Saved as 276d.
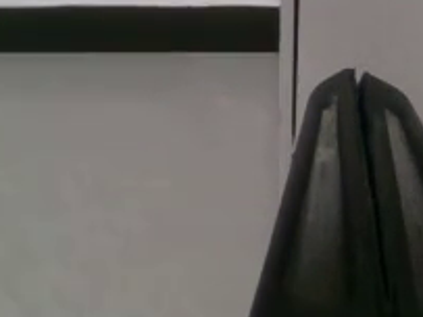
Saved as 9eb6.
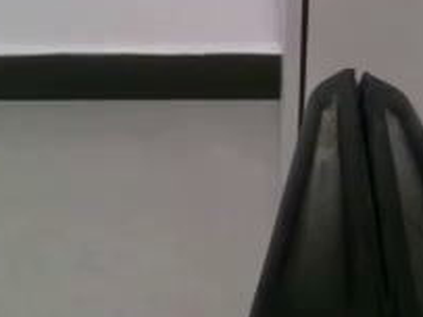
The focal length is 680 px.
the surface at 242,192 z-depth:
79.7 cm
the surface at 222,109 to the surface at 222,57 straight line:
7.4 cm
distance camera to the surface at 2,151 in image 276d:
86.7 cm
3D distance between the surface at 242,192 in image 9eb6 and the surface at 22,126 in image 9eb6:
28.8 cm
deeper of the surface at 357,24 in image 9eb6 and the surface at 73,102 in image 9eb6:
the surface at 73,102 in image 9eb6
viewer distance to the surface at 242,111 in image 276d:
87.8 cm
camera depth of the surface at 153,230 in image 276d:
79.7 cm
